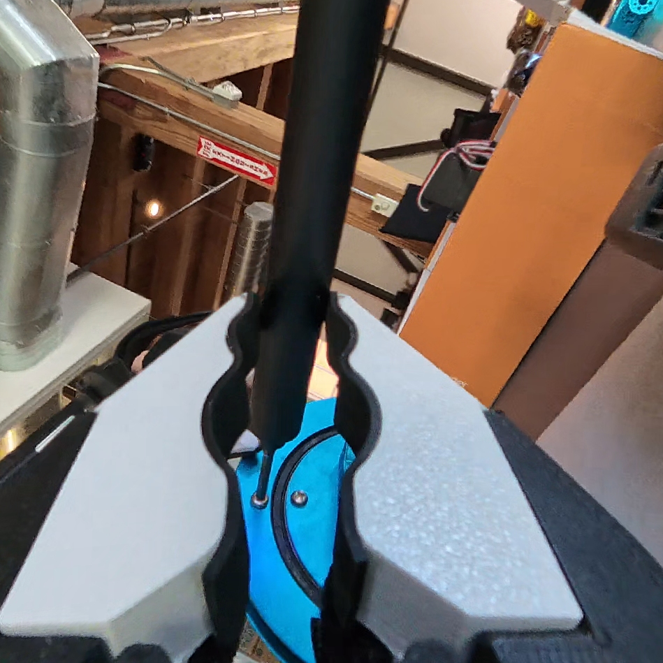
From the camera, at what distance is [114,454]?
3.29 inches

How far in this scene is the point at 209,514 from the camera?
75 millimetres

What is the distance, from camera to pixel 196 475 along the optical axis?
0.266ft

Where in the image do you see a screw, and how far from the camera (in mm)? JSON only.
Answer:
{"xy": [259, 500], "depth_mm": 200}

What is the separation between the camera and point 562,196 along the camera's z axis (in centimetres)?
35.5

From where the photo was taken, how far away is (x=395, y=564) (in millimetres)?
69

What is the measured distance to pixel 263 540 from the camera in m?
0.19
